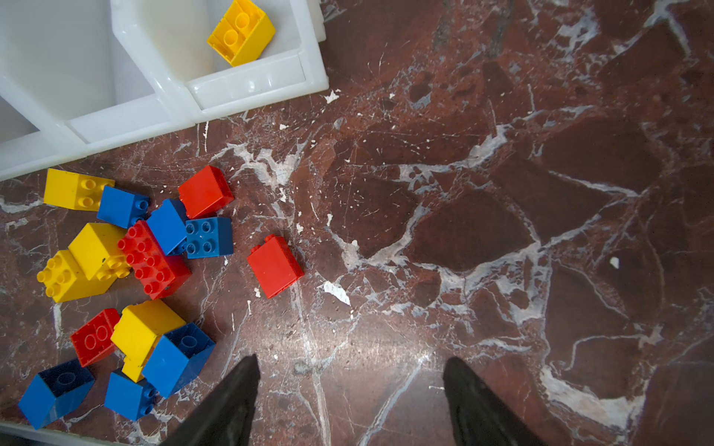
Viewing this image upside down (turned, not mirrored), which side of the blue brick at pixel [184, 347] is the yellow brick at pixel [73, 191] on, right or left? right
From the camera's view, does putting your hand on the right side of the yellow brick at pixel [73, 191] and pushing move the yellow brick at pixel [73, 191] toward the red lego at pixel [271, 259]? no
If the image were mirrored left to right before planning, on which side, right or left, would the blue brick at pixel [184, 347] appear? right
